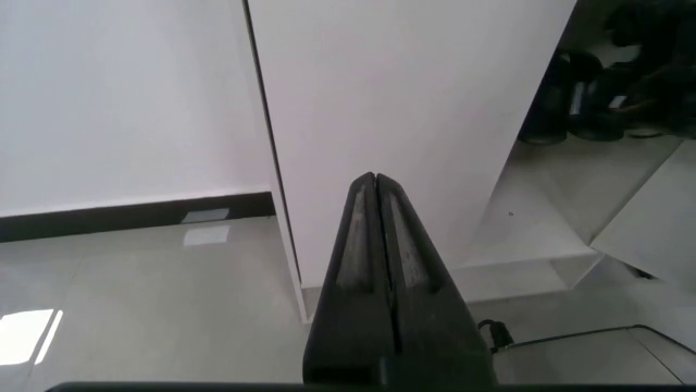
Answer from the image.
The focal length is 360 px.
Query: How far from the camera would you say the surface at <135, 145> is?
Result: 493mm
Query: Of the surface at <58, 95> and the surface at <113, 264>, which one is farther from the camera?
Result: the surface at <113, 264>
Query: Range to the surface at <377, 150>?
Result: 304mm
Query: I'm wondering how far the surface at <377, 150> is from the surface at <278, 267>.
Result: 335mm
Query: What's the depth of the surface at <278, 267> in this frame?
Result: 572mm
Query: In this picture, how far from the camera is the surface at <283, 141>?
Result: 288mm
